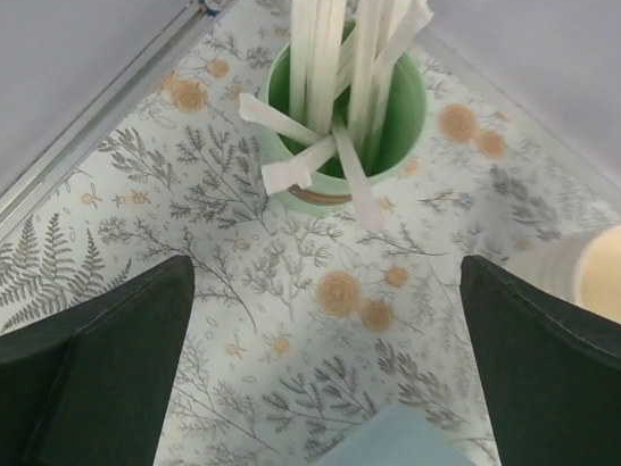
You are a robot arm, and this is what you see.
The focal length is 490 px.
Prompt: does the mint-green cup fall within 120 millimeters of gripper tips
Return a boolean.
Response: false

